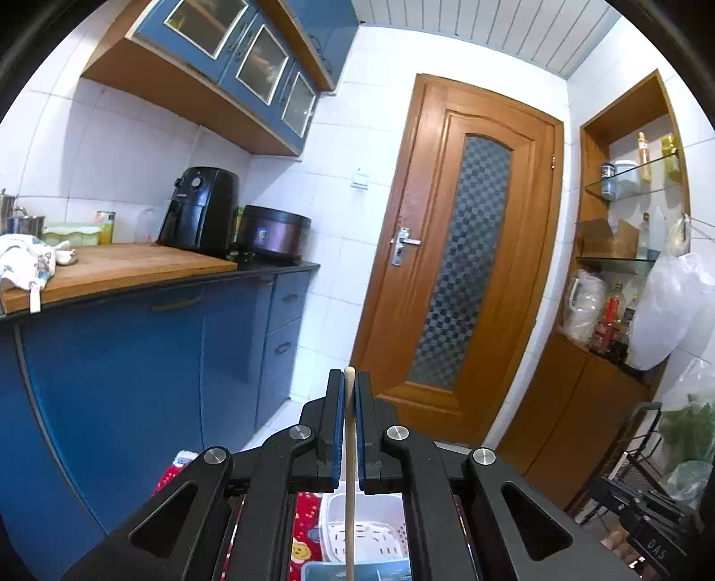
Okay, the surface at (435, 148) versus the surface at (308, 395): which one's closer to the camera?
the surface at (435, 148)
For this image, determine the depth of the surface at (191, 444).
633 mm
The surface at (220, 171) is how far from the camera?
720 mm
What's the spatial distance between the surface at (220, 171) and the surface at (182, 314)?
481 mm
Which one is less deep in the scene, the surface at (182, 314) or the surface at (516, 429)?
the surface at (182, 314)
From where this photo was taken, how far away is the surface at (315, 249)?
1332 mm
